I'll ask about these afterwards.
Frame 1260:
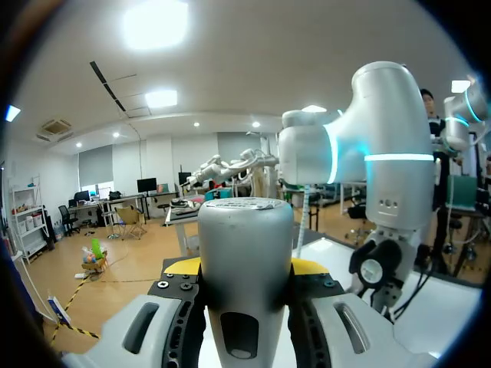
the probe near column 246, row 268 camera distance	0.2 ft.
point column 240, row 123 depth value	14.4 ft.
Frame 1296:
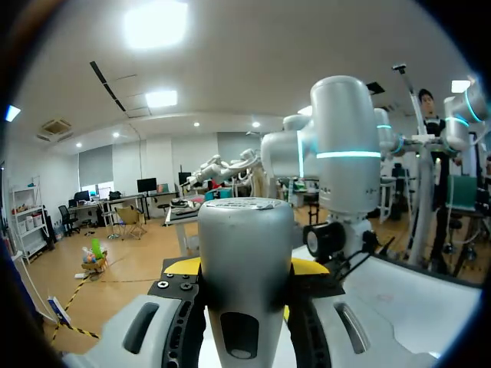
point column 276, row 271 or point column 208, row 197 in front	Point column 276, row 271.
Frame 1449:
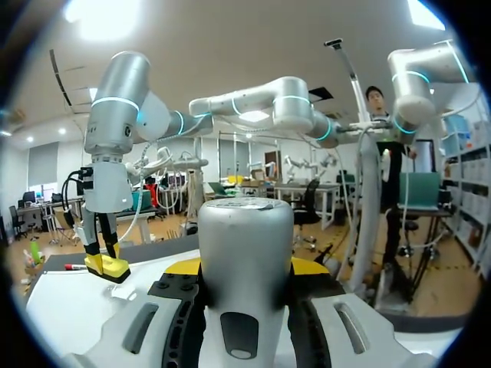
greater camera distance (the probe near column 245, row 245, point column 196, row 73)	Point column 196, row 73.
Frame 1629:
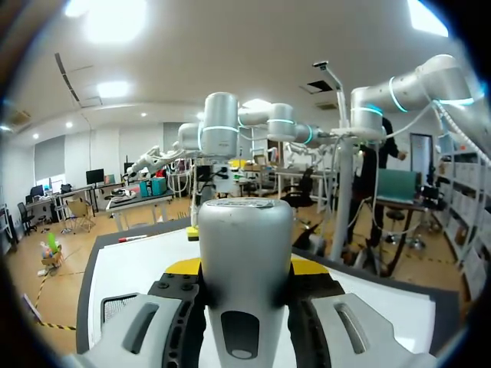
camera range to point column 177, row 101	10.7 ft.
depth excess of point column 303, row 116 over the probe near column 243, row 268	15.4 ft.
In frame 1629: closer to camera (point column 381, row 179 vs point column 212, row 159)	Point column 212, row 159.
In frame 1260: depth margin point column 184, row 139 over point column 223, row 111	3.1 ft.
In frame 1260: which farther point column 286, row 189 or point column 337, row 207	Point column 337, row 207.
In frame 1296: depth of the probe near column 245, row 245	0.2 ft.
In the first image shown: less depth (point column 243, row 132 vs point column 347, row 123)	Point column 347, row 123.
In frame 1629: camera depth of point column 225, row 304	0.2 ft.
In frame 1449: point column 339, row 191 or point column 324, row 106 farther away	Point column 339, row 191.
